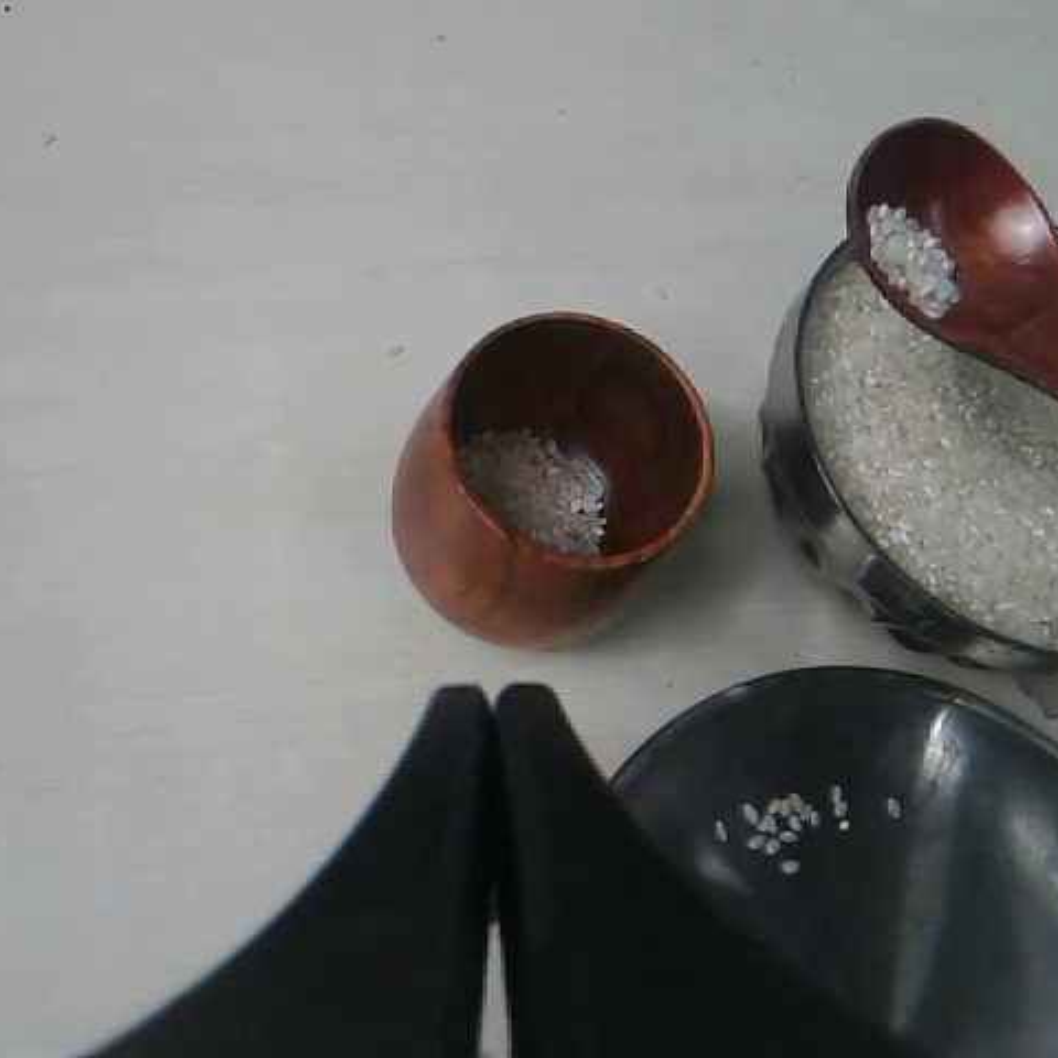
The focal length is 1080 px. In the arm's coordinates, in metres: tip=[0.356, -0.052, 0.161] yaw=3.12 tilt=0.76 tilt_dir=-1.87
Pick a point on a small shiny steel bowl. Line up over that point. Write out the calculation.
Small shiny steel bowl: pixel (814, 512)
Where the gripper would land: (314, 841)
Error right in the image ≈ 0.119 m
Error up in the image ≈ 0.081 m
Image right, in the arm's axes = (cos(yaw), sin(yaw)) = (cos(3.12), sin(3.12)) = (-1.000, 0.022)
Image up, in the arm's axes = (-sin(yaw), cos(yaw)) = (-0.022, -1.000)
Move = error right * image right + error up * image up = 0.119 * (-1.000, 0.022) + 0.081 * (-0.022, -1.000) = (-0.121, -0.078) m
Goal = tip + move = (0.356, -0.052) + (-0.121, -0.078) = (0.235, -0.130) m
Length of the move = sqrt((-0.121)^2 + (-0.078)^2) = 0.144 m
Lined up before the move (within 0.02 m)? 0.144 >= 0.02, so no
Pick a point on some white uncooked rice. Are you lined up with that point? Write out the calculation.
White uncooked rice: pixel (1019, 516)
Where the gripper would land: (314, 841)
Error right in the image ≈ 0.174 m
Error up in the image ≈ 0.082 m
Image right, in the arm's axes = (cos(yaw), sin(yaw)) = (cos(3.12), sin(3.12)) = (-1.000, 0.022)
Image up, in the arm's axes = (-sin(yaw), cos(yaw)) = (-0.022, -1.000)
Move = error right * image right + error up * image up = 0.174 * (-1.000, 0.022) + 0.082 * (-0.022, -1.000) = (-0.176, -0.078) m
Goal = tip + move = (0.356, -0.052) + (-0.176, -0.078) = (0.180, -0.130) m
Length of the move = sqrt((-0.176)^2 + (-0.078)^2) = 0.193 m
Lined up (within 0.02 m)? 0.193 >= 0.02, so no
